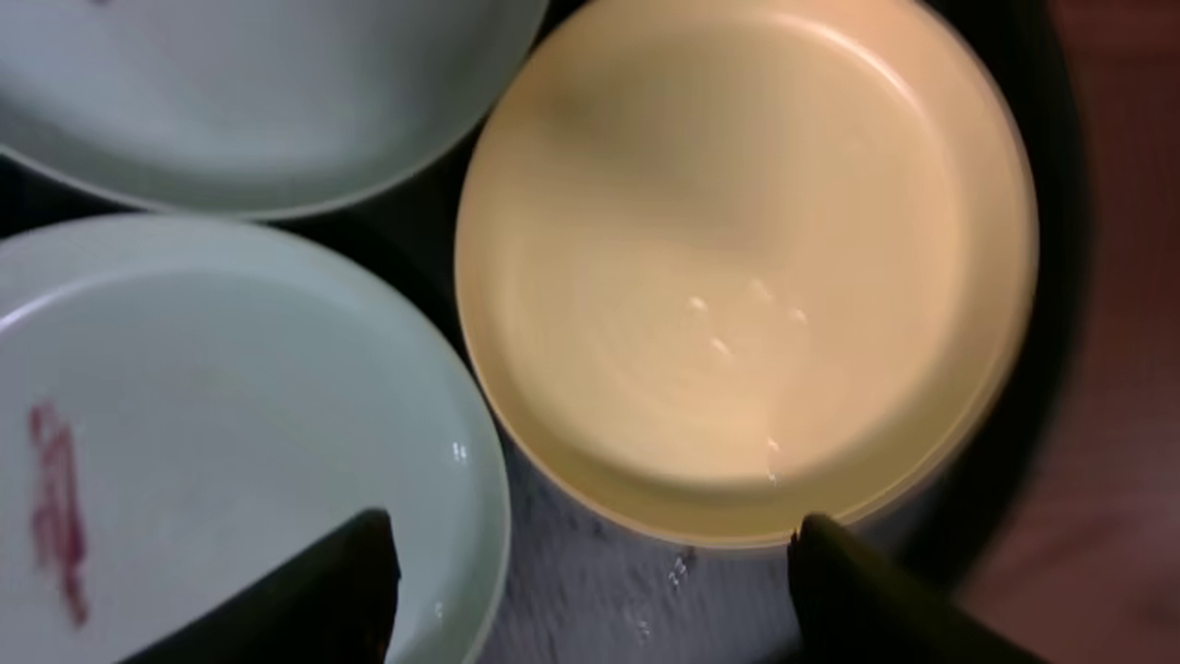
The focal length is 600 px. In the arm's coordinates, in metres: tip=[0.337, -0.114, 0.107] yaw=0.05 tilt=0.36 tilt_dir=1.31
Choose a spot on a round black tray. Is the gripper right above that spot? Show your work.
Round black tray: at (620, 598)
Spot straight below the gripper: (554, 397)
Error right in the picture ≈ 0.025 m
Error up in the picture ≈ -0.078 m
Picture right, in the arm's axes = (cos(yaw), sin(yaw)) = (cos(0.05), sin(0.05)) = (0.999, 0.050)
Picture up, in the arm's axes = (-sin(yaw), cos(yaw)) = (-0.050, 0.999)
Move = error right · picture right + error up · picture up = 0.025 · (0.999, 0.050) + (-0.078) · (-0.050, 0.999) = (0.029, -0.077) m
New position = tip + move = (0.337, -0.114) + (0.029, -0.077) = (0.366, -0.191) m
Distance to move = √(0.029² + (-0.077)²) = 0.082 m
Lined up (within 0.02 m)? 0.082 ≥ 0.02, so no
